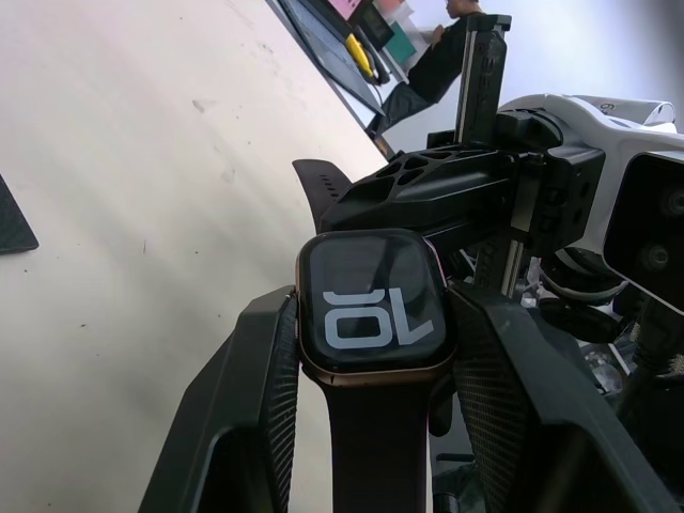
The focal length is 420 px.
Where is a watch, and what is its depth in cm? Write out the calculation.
Pixel: (376, 331)
Opposite edges: (309, 376), (451, 367)
Apparent span = √((451 - 309)² + (376 - 367)²) = 142 px
Actual span ≈ 2.9 cm
Distance = focal length · actual span / apparent span = 420 · 2.9 / 142 = 8.6 cm
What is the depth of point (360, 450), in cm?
9.1
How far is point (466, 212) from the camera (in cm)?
13.0
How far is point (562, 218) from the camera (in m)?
0.136
